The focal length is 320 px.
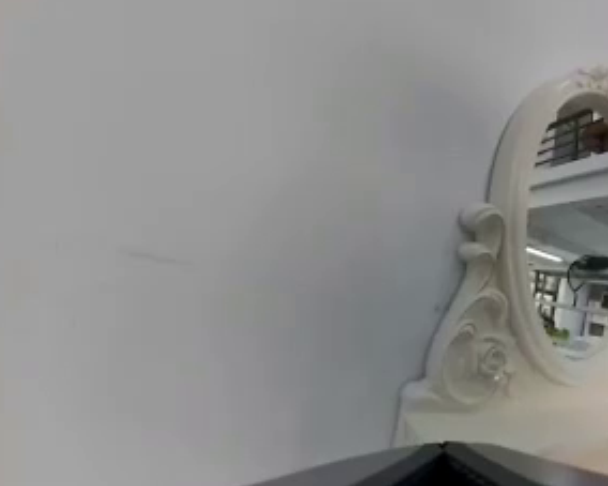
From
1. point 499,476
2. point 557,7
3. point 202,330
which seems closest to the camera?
point 499,476

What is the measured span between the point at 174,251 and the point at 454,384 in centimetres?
42.6

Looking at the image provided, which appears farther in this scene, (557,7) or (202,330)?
(557,7)

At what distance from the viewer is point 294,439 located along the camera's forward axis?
43.3 cm

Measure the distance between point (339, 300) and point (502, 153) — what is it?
35.6 cm

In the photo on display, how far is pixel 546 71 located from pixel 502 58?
0.387 ft

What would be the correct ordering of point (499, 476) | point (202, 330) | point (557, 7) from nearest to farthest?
1. point (499, 476)
2. point (202, 330)
3. point (557, 7)

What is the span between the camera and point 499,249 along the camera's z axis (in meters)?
0.42

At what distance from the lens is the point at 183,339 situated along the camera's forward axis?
43.2cm

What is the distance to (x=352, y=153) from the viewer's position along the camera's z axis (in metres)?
0.46

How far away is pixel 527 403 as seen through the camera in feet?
1.38

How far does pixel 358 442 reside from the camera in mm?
437

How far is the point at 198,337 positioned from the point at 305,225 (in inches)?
7.86

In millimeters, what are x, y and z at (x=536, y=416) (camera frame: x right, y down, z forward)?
(386, 311, 414)

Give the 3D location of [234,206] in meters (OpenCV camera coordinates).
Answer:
(-0.089, -0.046, 0.444)

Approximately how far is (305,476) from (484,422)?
455 millimetres

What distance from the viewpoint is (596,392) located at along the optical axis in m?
0.43

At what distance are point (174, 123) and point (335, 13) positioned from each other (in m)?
0.27

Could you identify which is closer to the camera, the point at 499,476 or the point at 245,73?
the point at 499,476

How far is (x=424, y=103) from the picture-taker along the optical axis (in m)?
0.47

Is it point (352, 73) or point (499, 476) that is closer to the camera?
point (499, 476)

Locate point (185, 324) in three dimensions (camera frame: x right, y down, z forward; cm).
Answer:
(-15.6, 9.9, 43.4)

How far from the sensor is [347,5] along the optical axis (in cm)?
46.3
